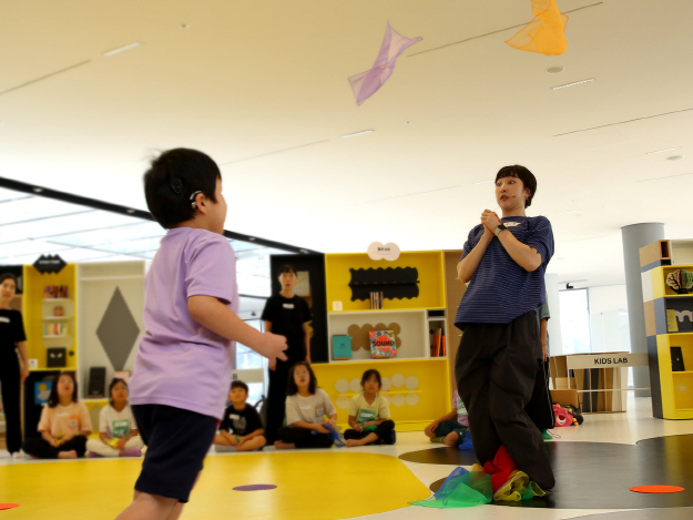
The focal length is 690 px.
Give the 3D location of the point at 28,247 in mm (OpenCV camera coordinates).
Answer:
(-5845, -224, 12708)

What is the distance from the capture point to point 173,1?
4761mm

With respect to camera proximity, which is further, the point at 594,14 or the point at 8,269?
the point at 8,269

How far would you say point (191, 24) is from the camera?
16.7 ft

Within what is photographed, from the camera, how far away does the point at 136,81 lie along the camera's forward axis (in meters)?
6.03

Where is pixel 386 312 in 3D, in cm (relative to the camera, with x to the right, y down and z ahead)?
(43, 56, 743)

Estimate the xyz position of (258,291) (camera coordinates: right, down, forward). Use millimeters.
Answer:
(-2189, 776, 17328)

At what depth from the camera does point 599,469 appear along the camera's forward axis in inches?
136

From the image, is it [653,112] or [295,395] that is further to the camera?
[653,112]

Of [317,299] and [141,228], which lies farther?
[141,228]

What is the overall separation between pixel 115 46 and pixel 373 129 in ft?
9.85

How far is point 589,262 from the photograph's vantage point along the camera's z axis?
17701mm

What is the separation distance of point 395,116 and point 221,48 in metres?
2.26

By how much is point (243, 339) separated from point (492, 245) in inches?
62.5

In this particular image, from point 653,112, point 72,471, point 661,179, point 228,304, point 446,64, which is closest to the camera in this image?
point 228,304

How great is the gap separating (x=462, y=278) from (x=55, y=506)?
2.10 metres

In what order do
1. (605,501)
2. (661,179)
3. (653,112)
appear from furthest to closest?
(661,179), (653,112), (605,501)

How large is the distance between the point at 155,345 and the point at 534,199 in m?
10.0

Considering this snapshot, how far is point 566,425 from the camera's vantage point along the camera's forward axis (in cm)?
657

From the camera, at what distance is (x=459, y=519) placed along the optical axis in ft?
7.66

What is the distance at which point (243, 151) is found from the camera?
8.08m

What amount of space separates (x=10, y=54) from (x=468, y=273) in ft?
14.4

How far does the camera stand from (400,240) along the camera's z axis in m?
13.9
